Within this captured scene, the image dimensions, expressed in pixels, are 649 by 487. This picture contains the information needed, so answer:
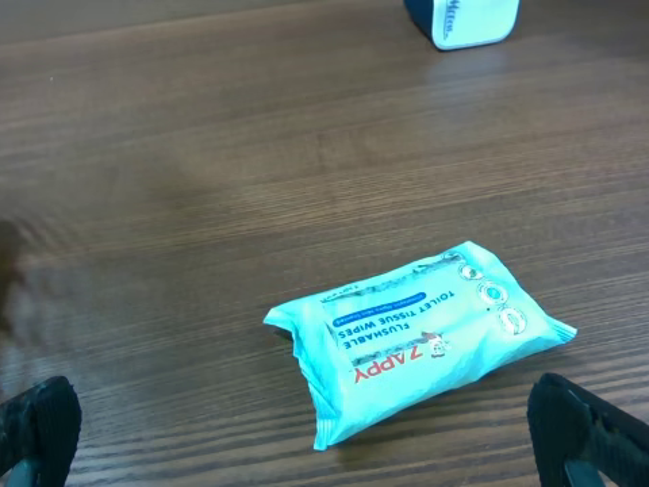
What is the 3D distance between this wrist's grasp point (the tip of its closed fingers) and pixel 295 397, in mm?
137

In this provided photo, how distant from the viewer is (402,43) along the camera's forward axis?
46.5 centimetres

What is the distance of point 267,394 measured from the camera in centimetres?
22.6

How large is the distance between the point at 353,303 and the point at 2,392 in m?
0.198

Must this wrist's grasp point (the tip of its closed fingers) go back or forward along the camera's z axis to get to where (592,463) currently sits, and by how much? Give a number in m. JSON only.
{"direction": "back", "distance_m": 0.020}

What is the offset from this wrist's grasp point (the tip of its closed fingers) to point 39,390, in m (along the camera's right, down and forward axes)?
(-0.049, -0.006, -0.015)

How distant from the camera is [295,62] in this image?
450mm

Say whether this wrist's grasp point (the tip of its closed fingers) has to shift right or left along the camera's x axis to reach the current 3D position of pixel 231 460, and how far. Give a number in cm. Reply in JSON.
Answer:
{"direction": "left", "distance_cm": 3.9}

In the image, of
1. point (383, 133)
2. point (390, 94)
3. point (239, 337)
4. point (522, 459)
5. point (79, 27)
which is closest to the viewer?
point (522, 459)

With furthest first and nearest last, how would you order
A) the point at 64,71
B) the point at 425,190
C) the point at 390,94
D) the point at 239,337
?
the point at 64,71
the point at 390,94
the point at 425,190
the point at 239,337

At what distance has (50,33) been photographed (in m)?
0.528

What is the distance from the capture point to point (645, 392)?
22.0 centimetres

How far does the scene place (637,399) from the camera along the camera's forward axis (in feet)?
0.714

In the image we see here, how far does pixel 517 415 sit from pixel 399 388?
67 millimetres

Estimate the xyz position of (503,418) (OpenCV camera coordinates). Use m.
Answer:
(0.086, 0.084, 0.214)

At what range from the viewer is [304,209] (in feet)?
1.022

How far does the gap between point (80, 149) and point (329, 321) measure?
0.291m

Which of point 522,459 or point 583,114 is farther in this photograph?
point 583,114

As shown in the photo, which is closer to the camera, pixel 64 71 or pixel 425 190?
pixel 425 190

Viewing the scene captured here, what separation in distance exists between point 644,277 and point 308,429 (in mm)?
214

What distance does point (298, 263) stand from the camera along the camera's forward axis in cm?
28.1

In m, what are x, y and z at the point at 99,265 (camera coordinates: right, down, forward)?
(-0.151, 0.015, 0.286)

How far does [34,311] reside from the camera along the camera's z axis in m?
0.264

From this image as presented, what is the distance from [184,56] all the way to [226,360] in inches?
14.54

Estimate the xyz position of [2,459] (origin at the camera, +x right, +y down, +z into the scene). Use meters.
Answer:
(-0.052, 0.035, 0.068)

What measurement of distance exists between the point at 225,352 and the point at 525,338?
15.4 centimetres

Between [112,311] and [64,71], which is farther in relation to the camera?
[64,71]
